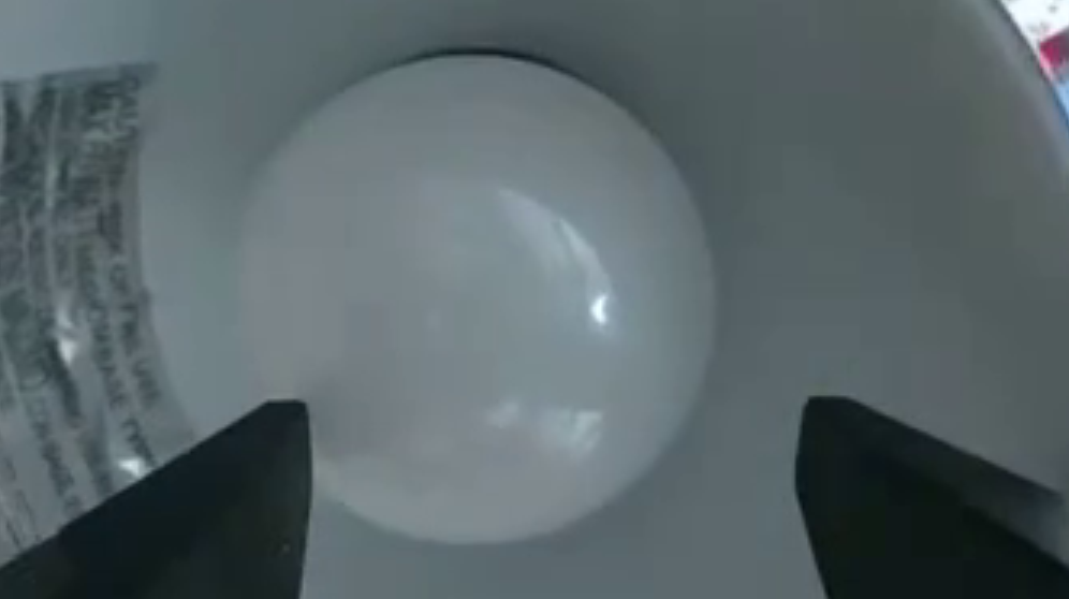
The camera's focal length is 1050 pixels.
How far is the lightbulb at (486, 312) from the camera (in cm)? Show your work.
Real size ≈ 6.6 cm
Opposite edges: (344, 88), (607, 501)
Size in pixels = √((607 - 344)² + (501 - 88)²) = 490 px
Distance from the camera = focal length × real size / size in pixels = 1050 × 6.6 / 490 = 14.1 cm
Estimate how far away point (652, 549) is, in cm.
13.9
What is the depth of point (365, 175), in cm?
13.8
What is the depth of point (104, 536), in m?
0.074
